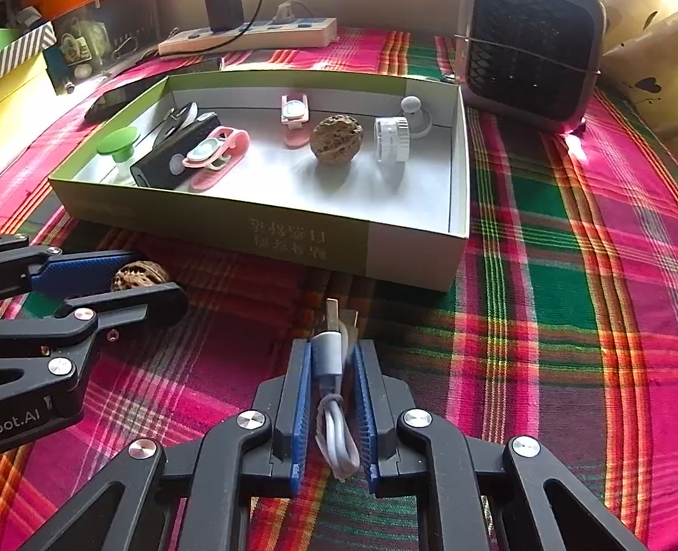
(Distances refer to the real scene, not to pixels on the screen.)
Query: Judging from the image, how far is the point at [130, 377] from the point at [390, 345]?
Result: Best guess: 4.4in.
Query: So is the point at [130, 377] further from the camera than 9in, would you say?
Result: no
Query: Are the camera and the point at [264, 105] less than 4in apart?
Result: no
Query: How far is the point at [390, 345] from where the picture was taken?
Result: The depth is 5.4in.
Query: Give me the difference in range between the point at [361, 4] and the point at [335, 239], the first being farther.
Result: That's about 11.6in.
